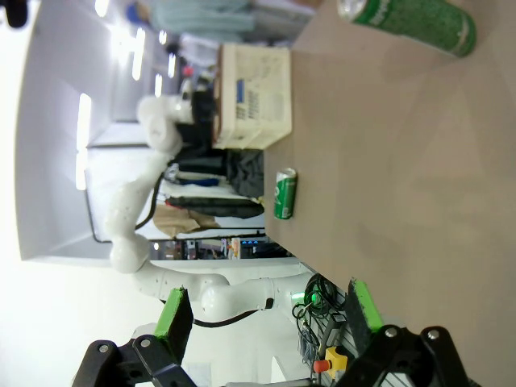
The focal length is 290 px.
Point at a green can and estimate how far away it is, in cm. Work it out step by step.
Location: (287, 176)
Edge pixels: (284, 219), (286, 169)
Apparent span = √((286 - 284)² + (219 - 169)²) = 50 px
True span ≈ 13.9 cm
Distance = focal length · true span / apparent span = 290 · 13.9 / 50 = 80.6 cm
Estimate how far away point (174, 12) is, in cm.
148.8
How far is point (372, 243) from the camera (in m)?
0.417
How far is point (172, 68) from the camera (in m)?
3.563
